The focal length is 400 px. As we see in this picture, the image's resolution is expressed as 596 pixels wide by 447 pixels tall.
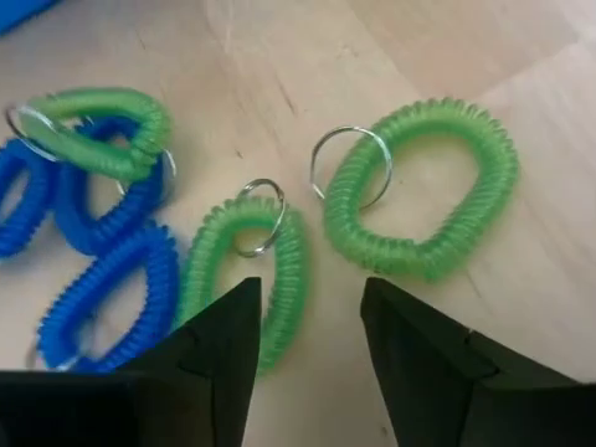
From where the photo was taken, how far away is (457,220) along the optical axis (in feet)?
0.353

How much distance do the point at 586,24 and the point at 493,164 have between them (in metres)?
0.054

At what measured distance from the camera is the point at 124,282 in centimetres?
13.2

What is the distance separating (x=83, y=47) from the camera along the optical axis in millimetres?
177

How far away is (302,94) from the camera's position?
0.454 feet

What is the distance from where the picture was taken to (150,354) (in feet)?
0.201

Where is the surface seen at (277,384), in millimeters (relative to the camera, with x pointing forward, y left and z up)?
(110, 6, -44)

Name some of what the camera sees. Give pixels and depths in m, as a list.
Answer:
- green keychain [289, 276]: 0.116 m

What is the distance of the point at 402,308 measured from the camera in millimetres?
86

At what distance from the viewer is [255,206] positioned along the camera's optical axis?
0.125 meters

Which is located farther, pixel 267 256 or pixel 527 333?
pixel 267 256

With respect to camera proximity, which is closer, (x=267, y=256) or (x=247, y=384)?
(x=247, y=384)

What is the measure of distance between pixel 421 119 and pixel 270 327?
7.5cm

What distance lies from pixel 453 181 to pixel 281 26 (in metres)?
0.087

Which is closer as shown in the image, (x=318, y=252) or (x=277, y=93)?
(x=318, y=252)

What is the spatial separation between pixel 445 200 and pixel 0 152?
0.167 metres

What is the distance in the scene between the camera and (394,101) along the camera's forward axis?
0.129 meters

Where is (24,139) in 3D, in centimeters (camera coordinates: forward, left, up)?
(15.0, 10.6, 3.3)
